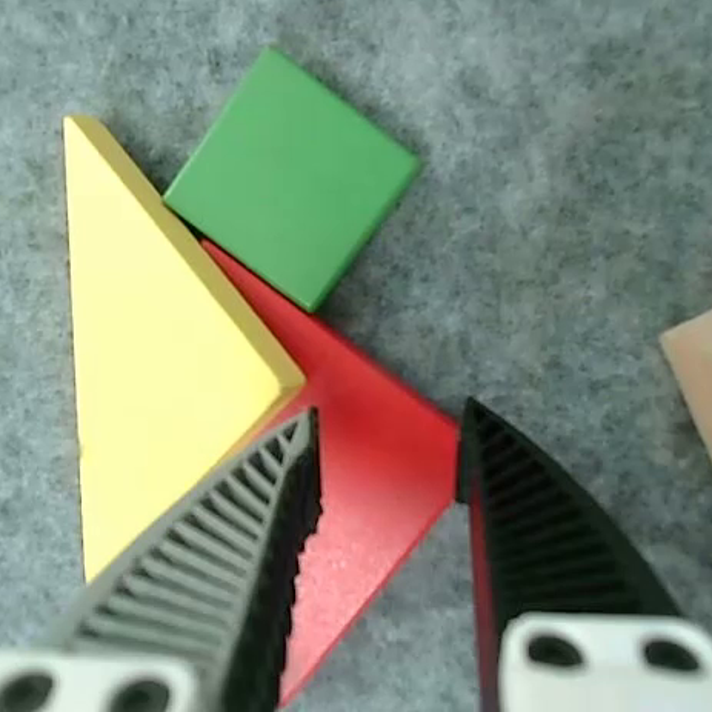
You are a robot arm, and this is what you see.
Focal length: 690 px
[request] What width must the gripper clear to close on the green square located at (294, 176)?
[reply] 3.6 centimeters
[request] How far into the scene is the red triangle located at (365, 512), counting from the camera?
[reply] 13.3 centimeters
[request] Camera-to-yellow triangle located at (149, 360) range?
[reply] 12.9 centimeters
